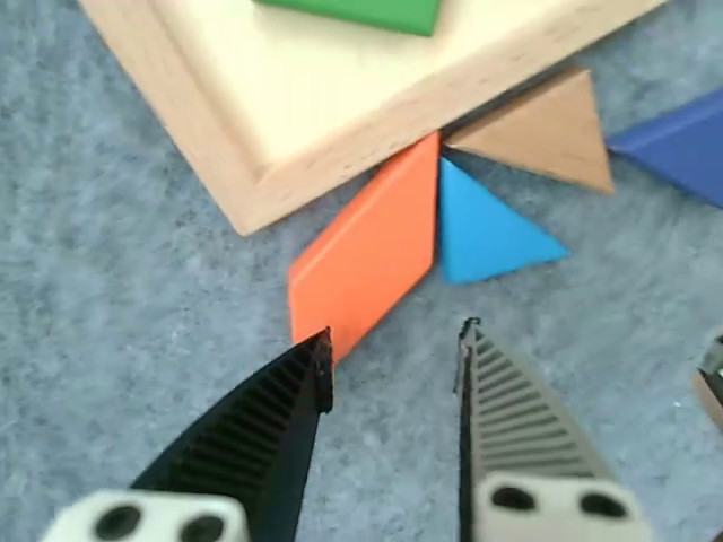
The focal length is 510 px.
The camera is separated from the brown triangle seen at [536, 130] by 4.6 inches.
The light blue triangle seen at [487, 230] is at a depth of 5.0 inches.
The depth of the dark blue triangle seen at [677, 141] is 5.0 inches.
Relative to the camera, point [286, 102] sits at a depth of 4.2 inches.
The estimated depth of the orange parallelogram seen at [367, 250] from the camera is 4.7 inches.
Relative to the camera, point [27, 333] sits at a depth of 4.7 inches.
